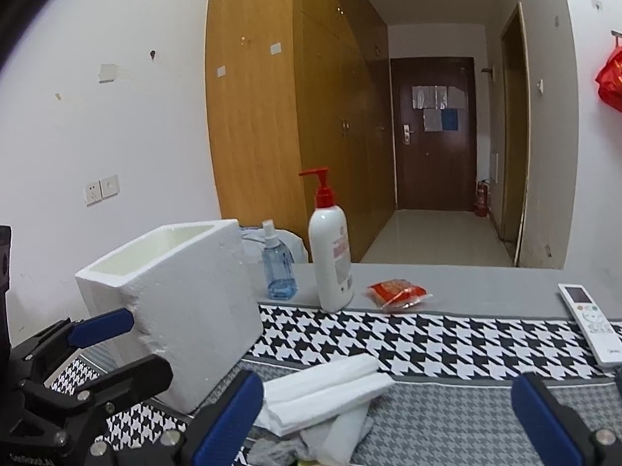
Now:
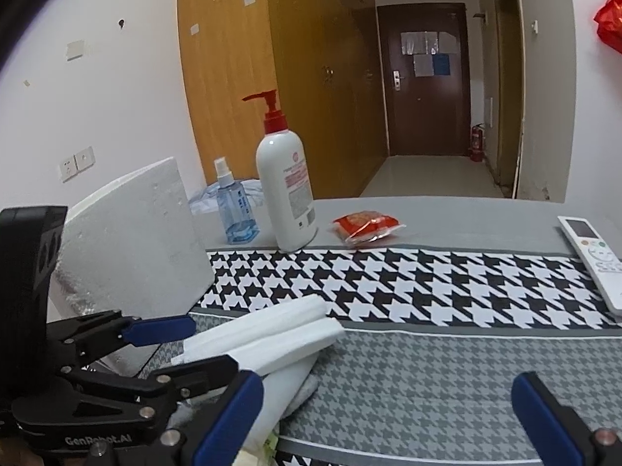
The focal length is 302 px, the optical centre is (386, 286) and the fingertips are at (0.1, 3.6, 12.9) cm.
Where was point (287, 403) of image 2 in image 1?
[357, 437]
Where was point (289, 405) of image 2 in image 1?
[358, 439]
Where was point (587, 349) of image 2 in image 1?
[579, 394]
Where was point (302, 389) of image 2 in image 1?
[364, 427]
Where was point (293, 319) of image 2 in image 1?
[353, 373]
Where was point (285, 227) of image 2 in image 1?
[329, 291]
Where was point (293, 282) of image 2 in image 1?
[339, 339]
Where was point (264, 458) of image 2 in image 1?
out of view
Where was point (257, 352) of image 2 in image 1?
[328, 398]
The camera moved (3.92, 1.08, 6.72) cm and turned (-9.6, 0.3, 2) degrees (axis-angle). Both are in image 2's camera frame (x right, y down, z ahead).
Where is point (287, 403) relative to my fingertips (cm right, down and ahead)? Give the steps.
Same point in image 1: (357, 437)
Lens distortion: too large to triangulate
Depth by eye ≈ 17.0 cm
Right of the camera ≈ -6.1 cm
Down from the camera ≈ 7.3 cm
From the fingertips = (right, down, depth) − fingertips = (-6.1, 7.3, 17.0) − (0.1, 3.6, 12.9) = (-6.2, 3.7, 4.1) cm
Would the fingertips close on that exact spot? no
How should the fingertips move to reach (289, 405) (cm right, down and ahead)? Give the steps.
Same point in image 1: (358, 439)
Lens distortion: too large to triangulate
Depth by eye ≈ 17.4 cm
Right of the camera ≈ -6.2 cm
Down from the camera ≈ 7.6 cm
From the fingertips = (right, down, depth) − fingertips = (-6.2, 7.6, 17.4) − (0.1, 3.6, 12.9) = (-6.3, 4.0, 4.5) cm
Would the fingertips close on that exact spot? no
